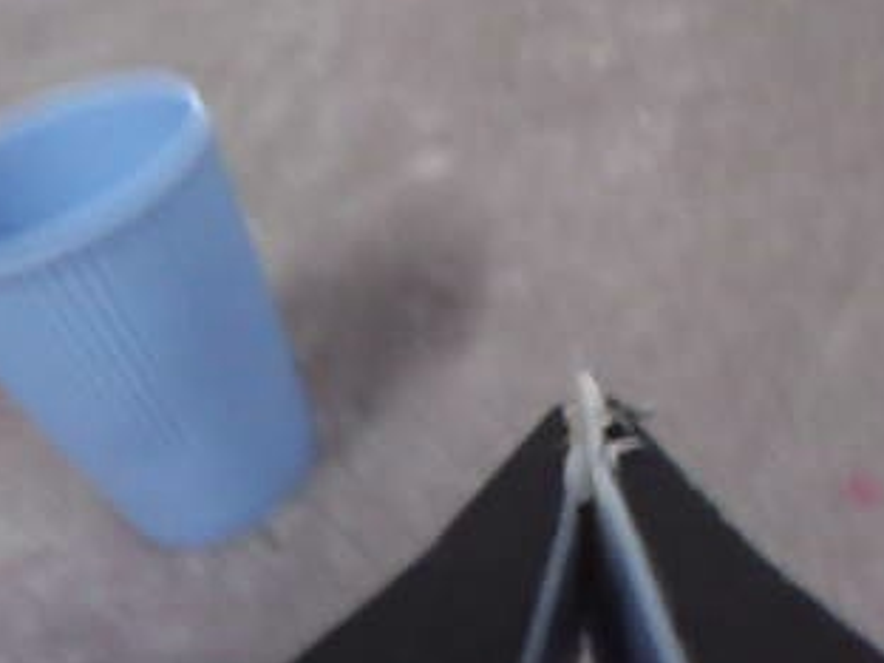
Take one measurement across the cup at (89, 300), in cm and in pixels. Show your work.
Real size ≈ 12.5 cm
Edges: (22, 109), (175, 545)
Apparent size = √((175 - 22)² + (545 - 109)²) = 462 px
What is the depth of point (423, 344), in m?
0.40
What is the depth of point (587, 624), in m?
0.12
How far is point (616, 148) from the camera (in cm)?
46.1
